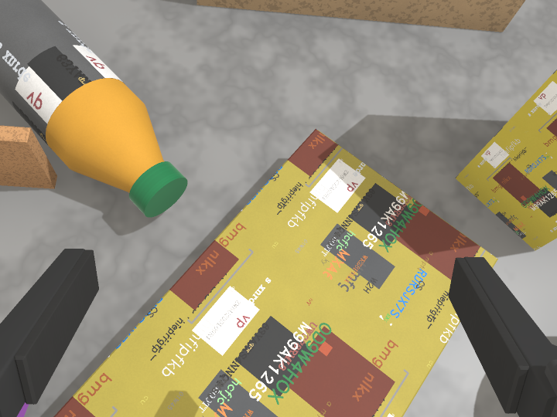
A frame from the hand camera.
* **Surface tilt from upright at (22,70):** 58 deg
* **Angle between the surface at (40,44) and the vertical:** 87 deg
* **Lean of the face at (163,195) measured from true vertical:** 0 deg
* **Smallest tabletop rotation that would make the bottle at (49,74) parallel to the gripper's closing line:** 44 deg
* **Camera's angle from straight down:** 25 deg
